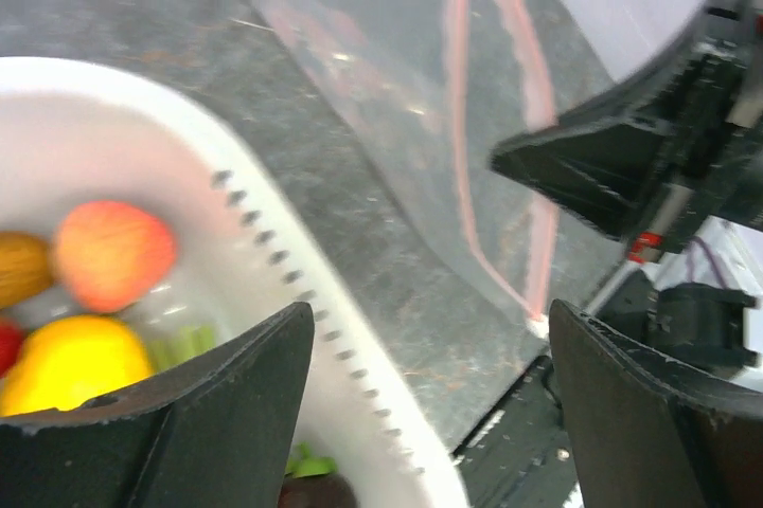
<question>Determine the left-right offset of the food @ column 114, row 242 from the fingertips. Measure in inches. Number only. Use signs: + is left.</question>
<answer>+7.2</answer>
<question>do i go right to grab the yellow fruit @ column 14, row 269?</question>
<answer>no</answer>
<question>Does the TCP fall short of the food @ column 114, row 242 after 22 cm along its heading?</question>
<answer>no</answer>
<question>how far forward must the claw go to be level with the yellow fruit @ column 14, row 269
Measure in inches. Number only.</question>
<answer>2.9</answer>
